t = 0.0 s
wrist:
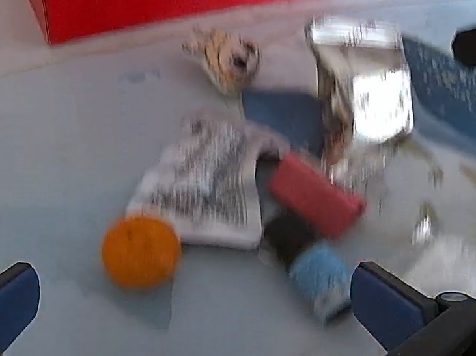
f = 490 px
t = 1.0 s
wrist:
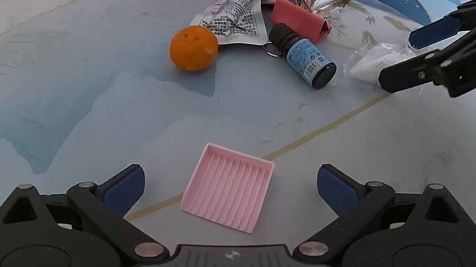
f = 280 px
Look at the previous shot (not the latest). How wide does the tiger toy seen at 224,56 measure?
2.0 inches
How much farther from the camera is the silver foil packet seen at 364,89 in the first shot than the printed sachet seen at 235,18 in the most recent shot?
1.5 inches
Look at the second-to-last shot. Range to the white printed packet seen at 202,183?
10.1 inches
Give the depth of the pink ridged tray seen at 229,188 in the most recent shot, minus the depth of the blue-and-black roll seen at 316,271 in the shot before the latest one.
-2.4 inches
